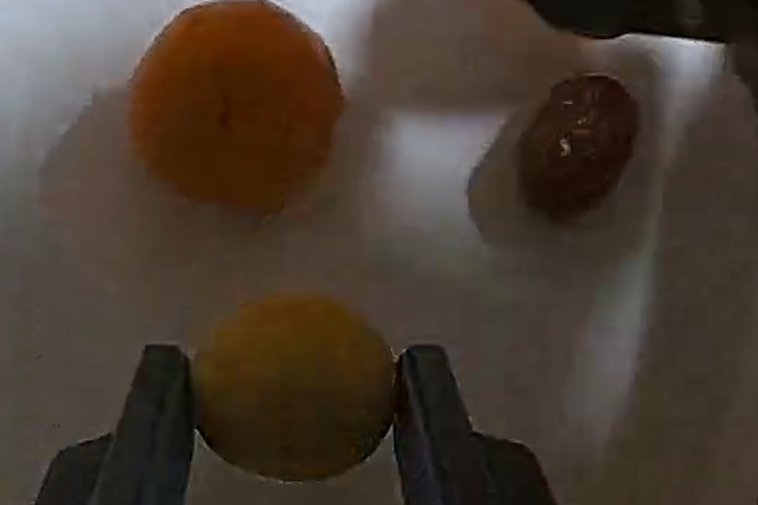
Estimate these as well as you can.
Q1. Is the dark brown fruit at pixel (580, 144) lost if only the left half of the frame is kept?
A1. Yes

Q2. Would pushing the orange at pixel (235, 93) away from the dark brown fruit at pixel (580, 144) send it rightward in this image?
A2. No

